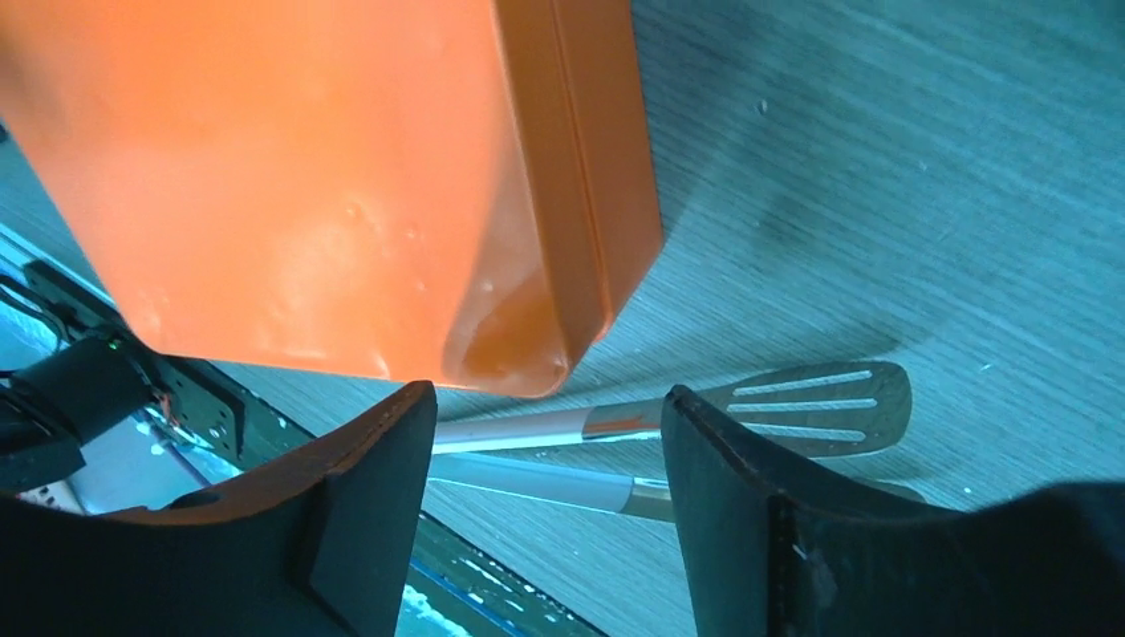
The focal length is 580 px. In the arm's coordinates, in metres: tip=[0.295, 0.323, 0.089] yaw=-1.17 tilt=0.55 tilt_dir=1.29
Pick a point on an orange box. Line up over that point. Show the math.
Orange box: at (345, 173)
Where the gripper would land: (543, 395)
Offset right in the picture ≈ -0.053 m
Offset up in the picture ≈ 0.052 m
Picture right, in the arm's axes = (cos(yaw), sin(yaw)) = (cos(-1.17), sin(-1.17)) = (0.390, -0.921)
Picture up, in the arm's axes = (-sin(yaw), cos(yaw)) = (0.921, 0.390)
Move = offset right · picture right + offset up · picture up = -0.053 · (0.390, -0.921) + 0.052 · (0.921, 0.390) = (0.027, 0.069) m
Goal = tip + move = (0.295, 0.323) + (0.027, 0.069) = (0.322, 0.392) m
Distance to move = √(0.027² + 0.069²) = 0.074 m
Already lined up (within 0.02 m)? 0.074 ≥ 0.02, so no
